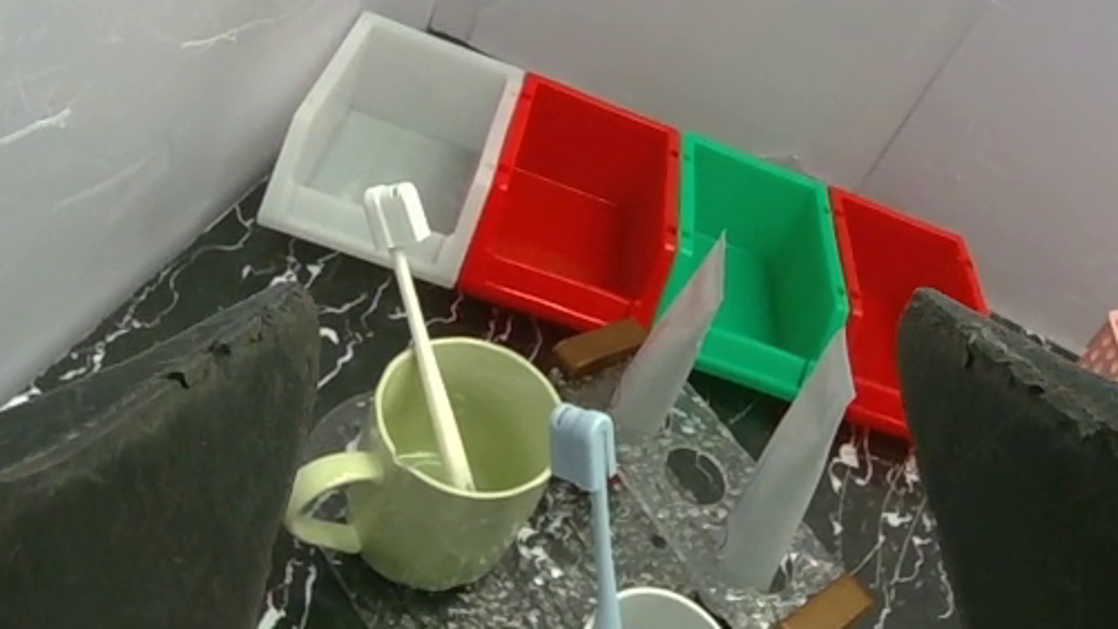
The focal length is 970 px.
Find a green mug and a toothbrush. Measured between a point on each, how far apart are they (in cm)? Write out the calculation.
Green mug: pixel (431, 531), depth: about 40.7 cm
Toothbrush: pixel (391, 201), depth: about 41.8 cm
Offset in the image plane: about 14.1 cm
Depth offset = 41.8 - 40.7 = 1.1 cm
Total distance = sqrt(offset in the image plane^2 + depth offset^2) = sqrt(14.1^2 + 1.1^2) = 14.1 cm
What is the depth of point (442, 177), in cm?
68.3
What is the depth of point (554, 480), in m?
0.526
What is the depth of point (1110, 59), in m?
0.736
